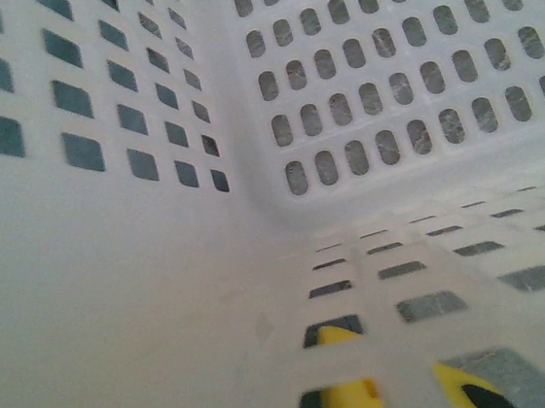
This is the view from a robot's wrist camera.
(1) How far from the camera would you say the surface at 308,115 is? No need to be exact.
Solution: approx. 12 cm
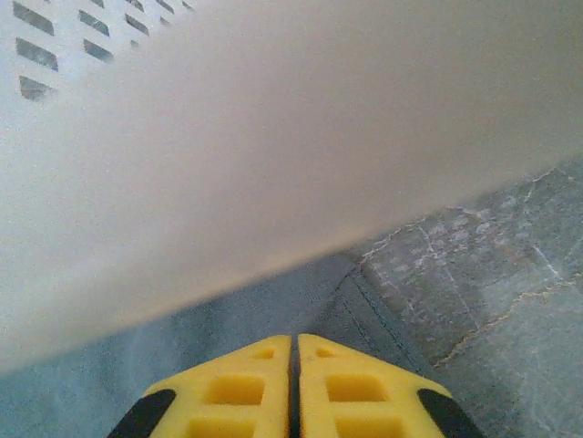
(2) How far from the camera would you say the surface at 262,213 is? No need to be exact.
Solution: approx. 12 cm
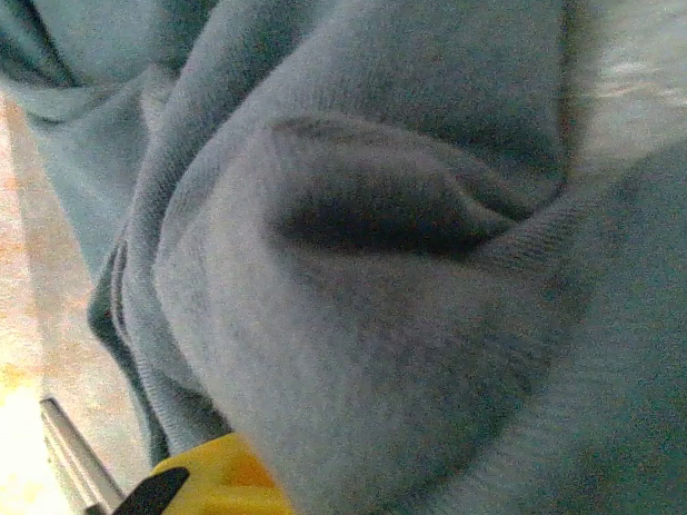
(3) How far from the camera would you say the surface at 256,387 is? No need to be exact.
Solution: approx. 7 cm
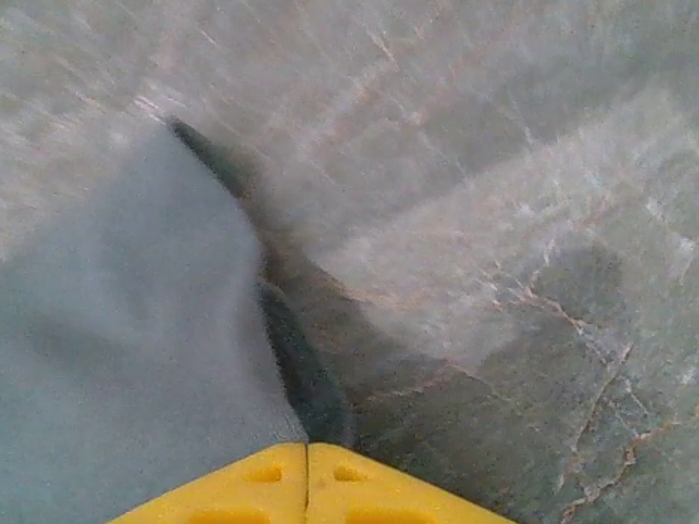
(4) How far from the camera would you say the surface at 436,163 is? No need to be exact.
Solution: approx. 15 cm
